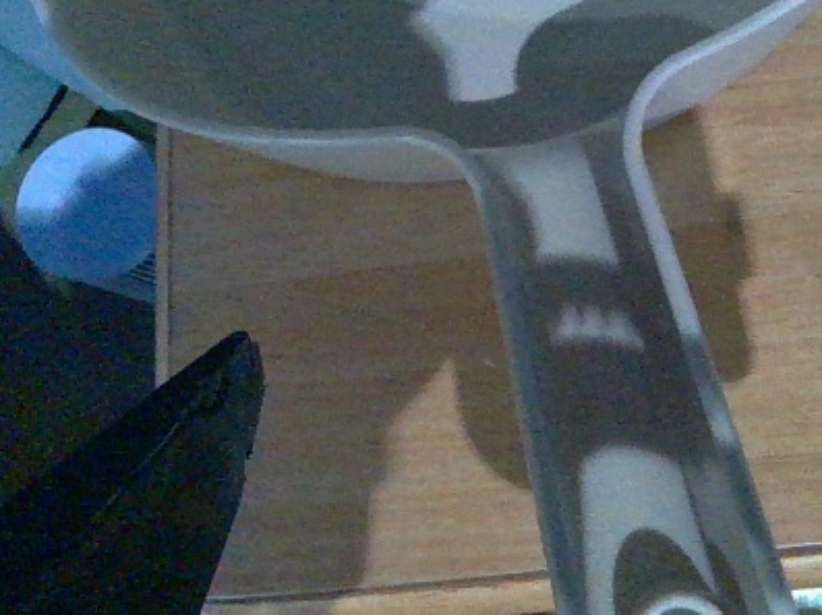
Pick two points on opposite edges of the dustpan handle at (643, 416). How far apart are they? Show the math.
Physical size: about 3.1 cm
Opposite edges: (525, 456), (722, 390)
Size in the image = sqrt((722 - 525)^2 + (456 - 390)^2) = 208 px
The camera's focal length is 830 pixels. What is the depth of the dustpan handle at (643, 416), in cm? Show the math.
Distance from the camera = focal length * physical size / size in the image = 830 * 3.1 / 208 = 12.4 cm
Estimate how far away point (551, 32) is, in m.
0.225
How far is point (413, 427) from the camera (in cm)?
20.4
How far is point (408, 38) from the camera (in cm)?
22.9
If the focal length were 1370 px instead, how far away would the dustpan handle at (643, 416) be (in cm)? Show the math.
Distance from the camera = focal length * physical size / size in the image = 1370 * 3.1 / 208 = 20.4 cm
